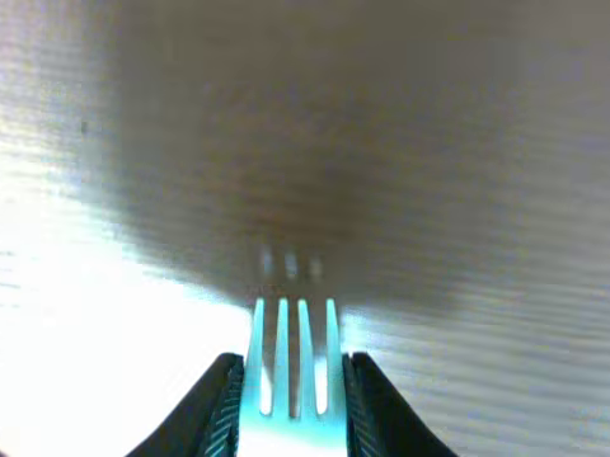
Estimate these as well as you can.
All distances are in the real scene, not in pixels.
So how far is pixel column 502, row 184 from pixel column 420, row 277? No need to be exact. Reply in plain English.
distance from pixel column 502, row 184 to pixel column 420, row 277 is roughly 3 cm
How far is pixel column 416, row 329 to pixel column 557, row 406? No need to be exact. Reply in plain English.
Pixel column 416, row 329 and pixel column 557, row 406 sit about 6 cm from each other.
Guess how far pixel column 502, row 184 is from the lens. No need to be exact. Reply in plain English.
Pixel column 502, row 184 appears at a camera distance of 11 cm.
